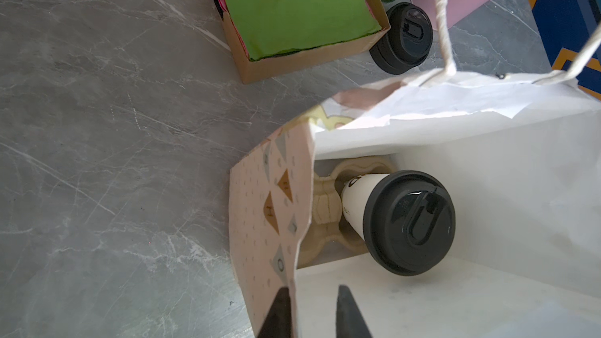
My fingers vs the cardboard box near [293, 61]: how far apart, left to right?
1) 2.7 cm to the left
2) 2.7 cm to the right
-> 1) 2.7 cm to the left
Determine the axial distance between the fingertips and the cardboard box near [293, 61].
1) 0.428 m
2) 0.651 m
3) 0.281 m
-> 3) 0.281 m
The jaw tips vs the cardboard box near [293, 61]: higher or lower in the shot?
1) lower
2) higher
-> 1) lower
